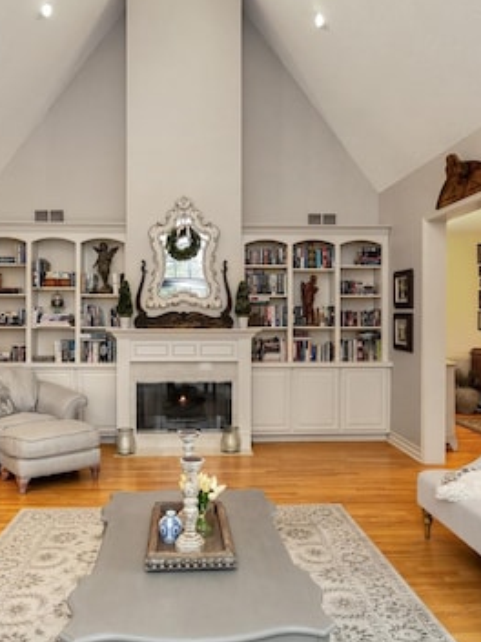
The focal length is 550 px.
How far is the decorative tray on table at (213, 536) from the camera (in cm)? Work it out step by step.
Edge pixels: (144, 556), (236, 556)
Physical size ≈ 35.2 cm
Apparent size = 236 - 144 = 92 px
Distance from the camera = focal length · physical size / apparent size = 550 · 35.2 / 92 = 210.4 cm
